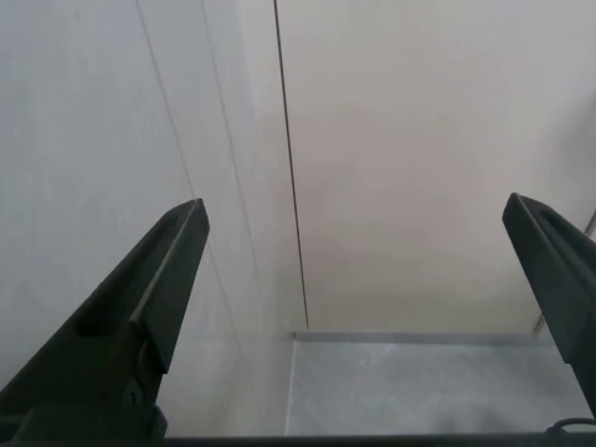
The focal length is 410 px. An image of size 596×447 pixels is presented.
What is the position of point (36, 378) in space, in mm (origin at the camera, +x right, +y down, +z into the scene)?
(-44, 26, 70)

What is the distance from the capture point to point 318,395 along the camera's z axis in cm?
73.0

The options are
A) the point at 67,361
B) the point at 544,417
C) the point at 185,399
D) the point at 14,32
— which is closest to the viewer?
the point at 67,361

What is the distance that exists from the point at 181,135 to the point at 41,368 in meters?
0.195

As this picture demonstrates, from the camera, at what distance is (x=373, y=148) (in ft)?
1.504

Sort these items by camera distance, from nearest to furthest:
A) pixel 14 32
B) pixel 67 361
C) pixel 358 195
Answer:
pixel 67 361, pixel 14 32, pixel 358 195

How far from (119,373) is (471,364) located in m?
0.802

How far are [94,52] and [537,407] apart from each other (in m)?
0.818

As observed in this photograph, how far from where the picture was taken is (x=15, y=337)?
14.3 cm

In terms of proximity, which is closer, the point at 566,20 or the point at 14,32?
the point at 14,32

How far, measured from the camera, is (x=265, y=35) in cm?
38.4

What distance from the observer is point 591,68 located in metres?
0.380

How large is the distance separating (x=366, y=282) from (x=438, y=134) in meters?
0.260

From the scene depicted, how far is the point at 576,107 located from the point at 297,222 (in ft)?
1.144

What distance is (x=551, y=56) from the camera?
37.6 cm

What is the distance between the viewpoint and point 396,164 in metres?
0.470

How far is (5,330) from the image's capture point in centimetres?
14.0

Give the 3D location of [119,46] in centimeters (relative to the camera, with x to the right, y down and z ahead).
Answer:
(-8.0, -8.0, 18.8)

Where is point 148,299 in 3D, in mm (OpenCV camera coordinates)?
(-31, 16, 87)

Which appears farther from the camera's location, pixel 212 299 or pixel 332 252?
pixel 332 252

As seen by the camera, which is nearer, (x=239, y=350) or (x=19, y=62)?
(x=19, y=62)

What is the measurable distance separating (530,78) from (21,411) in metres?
0.465

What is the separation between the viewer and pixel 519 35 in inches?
14.43
